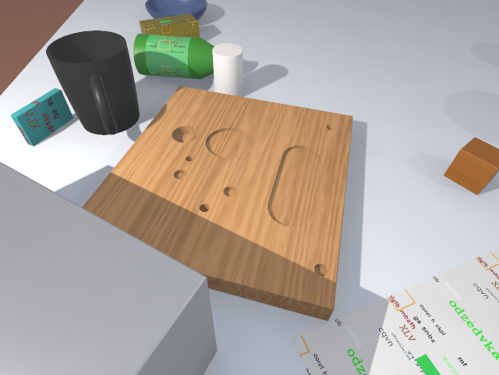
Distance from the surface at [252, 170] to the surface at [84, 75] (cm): 17.3
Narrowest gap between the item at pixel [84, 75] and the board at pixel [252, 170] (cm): 2.0
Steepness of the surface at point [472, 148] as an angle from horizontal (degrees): 0
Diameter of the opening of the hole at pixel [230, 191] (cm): 1.1
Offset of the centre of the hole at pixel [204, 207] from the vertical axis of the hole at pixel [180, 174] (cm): 4.4
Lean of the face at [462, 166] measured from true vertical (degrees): 0
